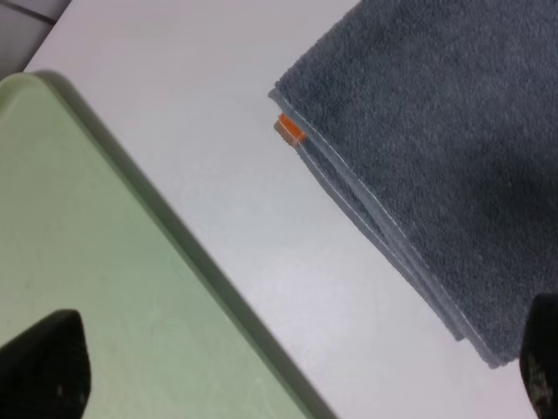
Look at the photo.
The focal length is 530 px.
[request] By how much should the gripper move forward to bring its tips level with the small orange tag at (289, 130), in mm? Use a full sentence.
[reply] Counting only the direction the gripper points, the small orange tag at (289, 130) is ahead of the jaw tips by 186 mm.
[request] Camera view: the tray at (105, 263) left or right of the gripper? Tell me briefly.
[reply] The tray at (105, 263) lies to the gripper's left.
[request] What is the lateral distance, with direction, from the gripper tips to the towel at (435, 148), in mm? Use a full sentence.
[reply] The lateral offset of the towel at (435, 148) from the gripper fingertips is 72 mm right.
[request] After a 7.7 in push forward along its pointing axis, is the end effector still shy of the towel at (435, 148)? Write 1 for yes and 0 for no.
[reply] 0
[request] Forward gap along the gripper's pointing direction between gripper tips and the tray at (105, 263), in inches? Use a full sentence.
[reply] For the fingertips to be even with the tray at (105, 263), the arm must advance 8.0 in.
